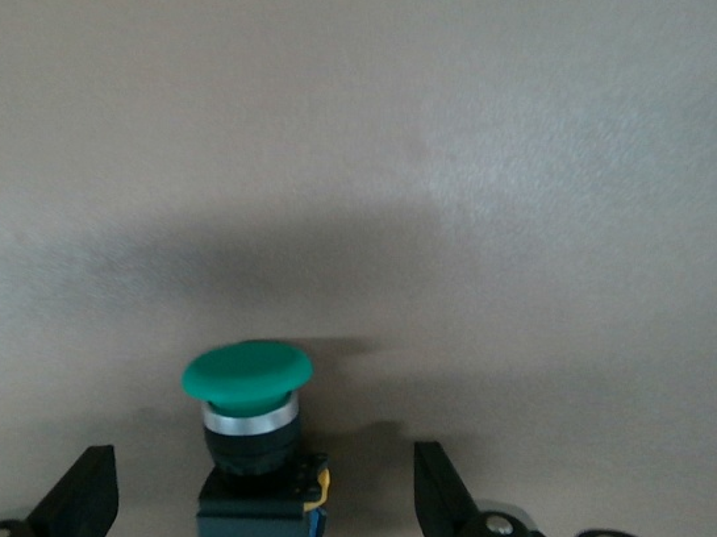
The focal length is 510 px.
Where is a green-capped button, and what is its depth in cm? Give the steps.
Pixel: (247, 378)
Endpoints: (188, 392), (310, 365)
Apparent size = sqrt((310 - 188)^2 + (392 - 365)^2) = 125 px
Real size: about 3.6 cm
Distance from the camera = focal length * real size / apparent size = 510 * 3.6 / 125 = 14.7 cm
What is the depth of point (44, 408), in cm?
18.7
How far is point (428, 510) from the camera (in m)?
0.133
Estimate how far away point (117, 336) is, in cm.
17.9
